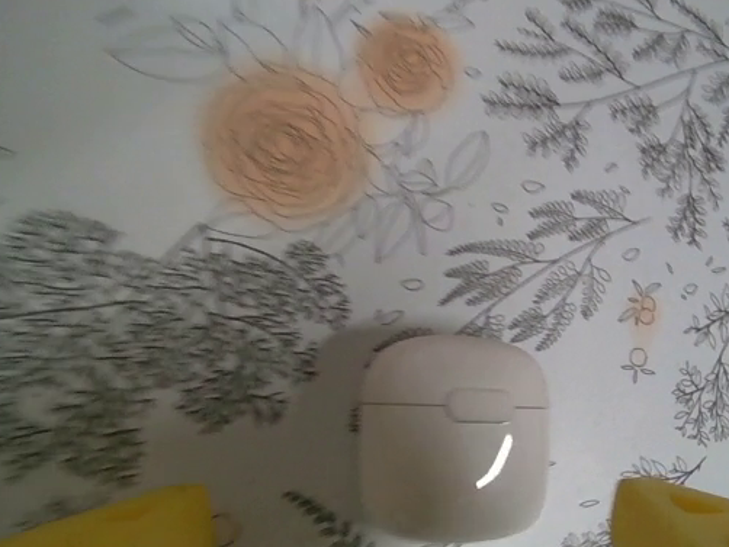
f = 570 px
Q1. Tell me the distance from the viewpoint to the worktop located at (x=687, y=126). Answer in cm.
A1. Roughly 18.1 centimetres.

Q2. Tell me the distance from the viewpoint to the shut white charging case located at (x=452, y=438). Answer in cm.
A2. Roughly 11.7 centimetres.

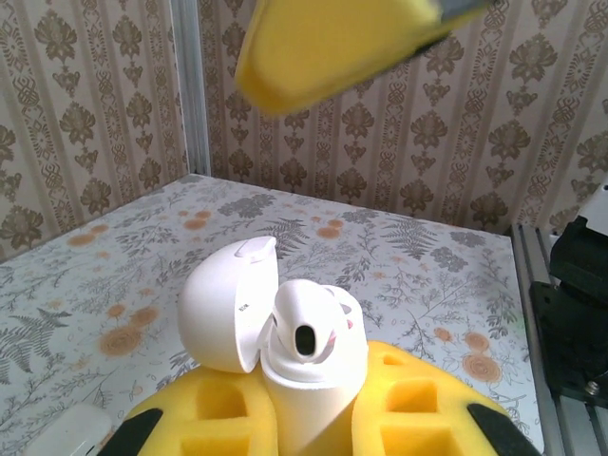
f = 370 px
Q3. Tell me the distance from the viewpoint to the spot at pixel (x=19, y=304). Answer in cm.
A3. Roughly 45.9 centimetres.

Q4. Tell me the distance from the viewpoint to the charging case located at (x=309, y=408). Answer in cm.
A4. Roughly 6.3 centimetres.

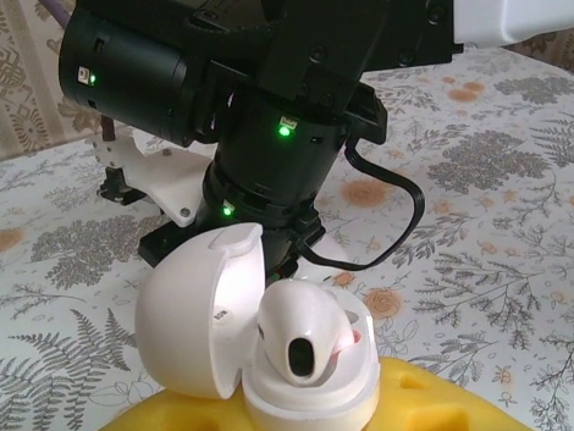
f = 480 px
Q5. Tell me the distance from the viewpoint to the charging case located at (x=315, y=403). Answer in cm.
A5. Roughly 6.3 centimetres.

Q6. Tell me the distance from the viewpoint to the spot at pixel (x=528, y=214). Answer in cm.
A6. Roughly 44.6 centimetres.

